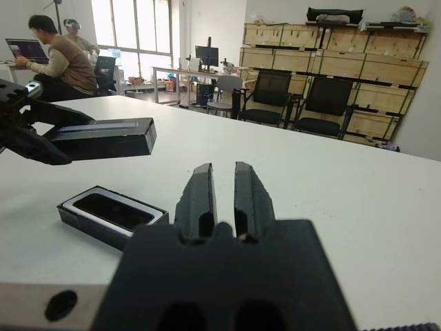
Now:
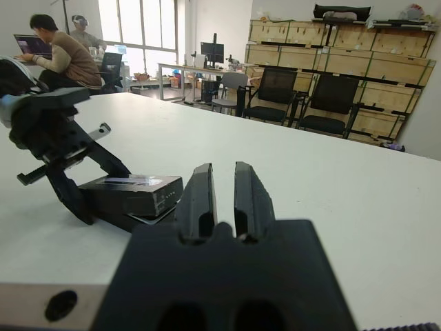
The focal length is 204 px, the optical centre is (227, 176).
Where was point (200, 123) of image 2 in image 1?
[194, 125]
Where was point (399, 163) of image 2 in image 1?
[398, 164]
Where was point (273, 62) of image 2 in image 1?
[267, 65]
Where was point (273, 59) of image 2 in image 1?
[268, 62]
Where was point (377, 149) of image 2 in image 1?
[373, 150]
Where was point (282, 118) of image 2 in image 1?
[277, 120]
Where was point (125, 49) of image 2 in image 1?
[120, 53]
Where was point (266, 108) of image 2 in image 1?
[261, 111]
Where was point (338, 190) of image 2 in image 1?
[338, 193]
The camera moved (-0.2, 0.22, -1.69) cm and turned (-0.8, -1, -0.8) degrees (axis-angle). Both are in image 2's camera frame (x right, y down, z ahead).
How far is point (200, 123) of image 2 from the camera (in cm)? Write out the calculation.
Same point in image 1: (194, 125)
Lens distortion: small
Without the rotation = (194, 125) rotated by (0.8, 1, 0.8) degrees = (198, 122)
Shift in x = 198 - 200 = -2 px, too small to triangulate
Depth by eye ≈ 60.2 cm
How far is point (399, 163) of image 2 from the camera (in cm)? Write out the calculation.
Same point in image 1: (398, 164)
Lens distortion: small
Without the rotation = (398, 164) rotated by (0.8, 1, 0.8) degrees = (404, 163)
Shift in x = 404 - 399 = 5 px, too small to triangulate
Depth by eye ≈ 48.3 cm
